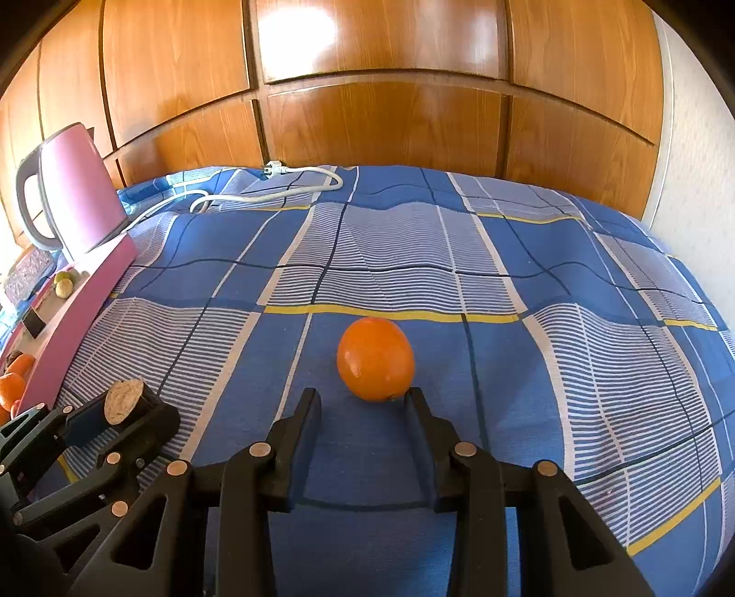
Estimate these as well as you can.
Operator: Estimate the camera's range to the spot at (463,537).
a: 45 mm b: 81 mm c: 265 mm d: 147 mm
Robot: a
Operator: Of the two, the spot at (415,518) and the spot at (466,185), which is closest to the camera?
a: the spot at (466,185) b: the spot at (415,518)
Robot: b
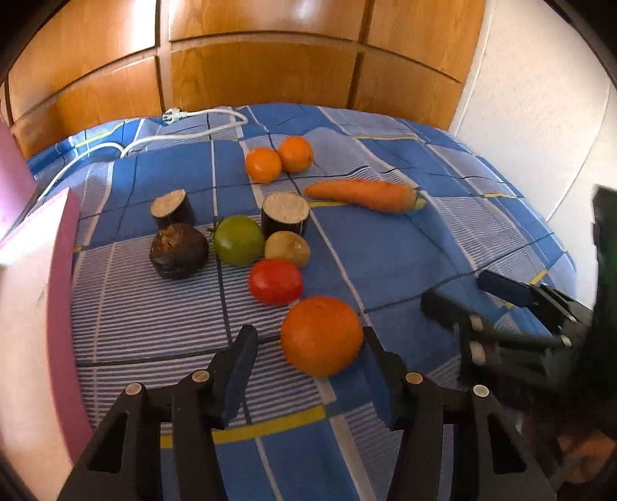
Operator: Estimate the camera's range to the spot at (501,247).
a: 126 mm b: 206 mm c: 77 mm
Robot: b
Operator: Of the two, the spot at (299,118) and the spot at (348,326), which is closest to the camera?
a: the spot at (299,118) b: the spot at (348,326)
Robot: b
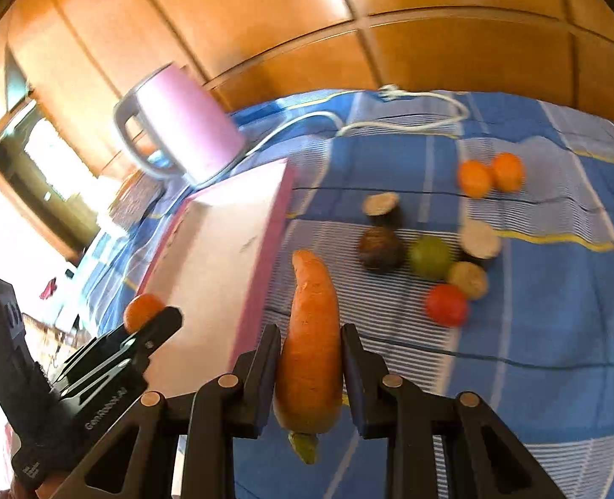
Operator: Estimate the camera's range to the spot at (218,160).
a: 1601 mm b: 825 mm c: 426 mm d: 3107 mm
Robot: c
Operator: Of the two, the spot at (220,154) and the spot at (407,179), which is closest to the camera?
a: the spot at (220,154) b: the spot at (407,179)
Robot: b
